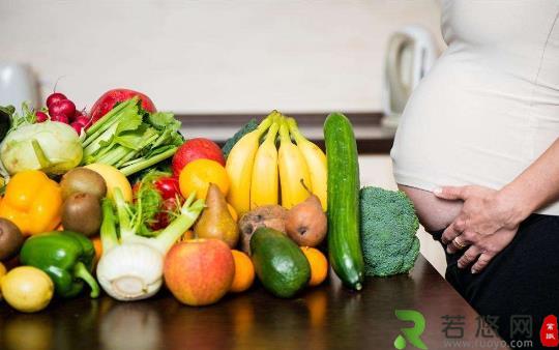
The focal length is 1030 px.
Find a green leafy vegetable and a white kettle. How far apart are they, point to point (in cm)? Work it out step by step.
Green leafy vegetable: pixel (131, 138), depth ~ 144.7 cm
White kettle: pixel (405, 67), depth ~ 259.6 cm
Offset in the image plane ~ 56.6 cm
Depth offset = 259.6 - 144.7 = 114.9 cm
Total distance = sqrt(offset in the image plane**2 + depth offset**2) = sqrt(56.6**2 + 114.9**2) = 128.1 cm
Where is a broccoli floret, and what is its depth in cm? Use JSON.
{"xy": [388, 232], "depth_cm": 130.0}
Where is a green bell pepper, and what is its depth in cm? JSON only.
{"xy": [62, 261], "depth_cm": 118.6}
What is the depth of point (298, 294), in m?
1.227
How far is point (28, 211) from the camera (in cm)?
125.2
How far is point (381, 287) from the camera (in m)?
1.258
